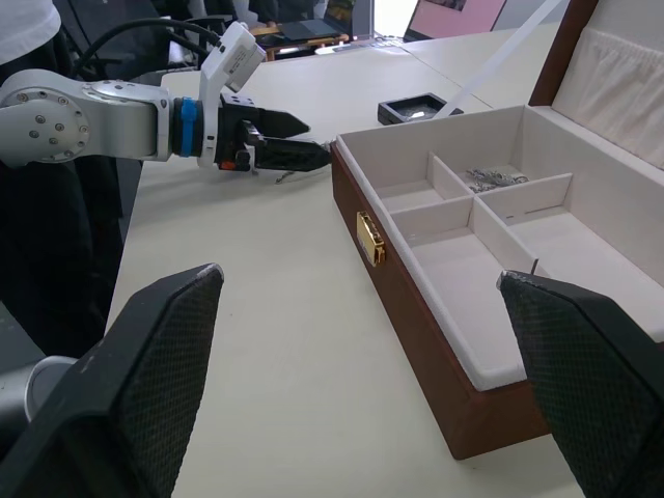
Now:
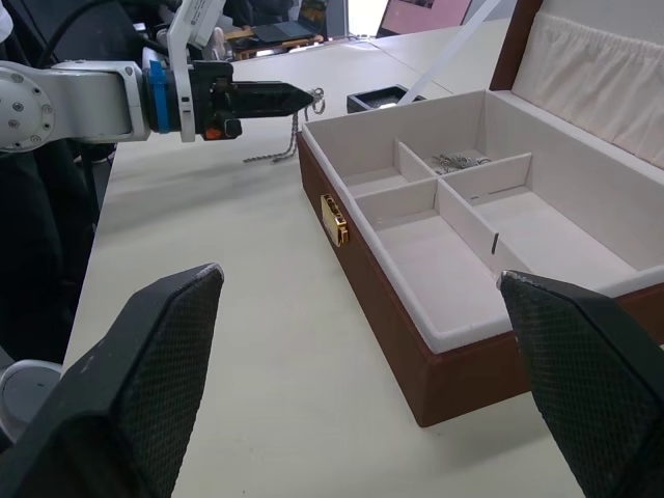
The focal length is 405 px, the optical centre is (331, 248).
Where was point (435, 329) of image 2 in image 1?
[479, 365]
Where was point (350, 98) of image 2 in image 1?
[381, 105]
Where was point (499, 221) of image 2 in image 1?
[536, 244]
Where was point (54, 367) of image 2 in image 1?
hidden
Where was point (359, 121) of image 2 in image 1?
[394, 134]
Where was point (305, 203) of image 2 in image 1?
[337, 217]
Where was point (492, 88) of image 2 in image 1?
[531, 104]
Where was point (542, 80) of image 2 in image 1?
[585, 98]
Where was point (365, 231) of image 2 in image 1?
[403, 253]
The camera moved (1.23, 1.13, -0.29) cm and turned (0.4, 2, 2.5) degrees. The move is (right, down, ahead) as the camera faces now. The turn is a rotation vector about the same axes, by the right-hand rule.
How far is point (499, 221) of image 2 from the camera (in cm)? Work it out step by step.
Match in image 1: (536, 244)
Lens distortion: small
With the camera's turn undone = (536, 244) rotated by (-0.4, -2, -2.5) degrees = (518, 238)
Parallax in x = 518 - 499 = 19 px
Pixels from centre = 518 - 331 = 187 px
Depth = (focal length × move right - pixels from centre × move ahead) / parallax = (405 × 1.23 - 187 × (-0.29)) / 19 = (498.15 - (-54.23)) / 19 = 552.38 / 19 = 29.1 cm
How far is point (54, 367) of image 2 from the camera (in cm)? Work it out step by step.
Match in image 1: hidden, so can't triangulate
Depth ≈ 38.5 cm
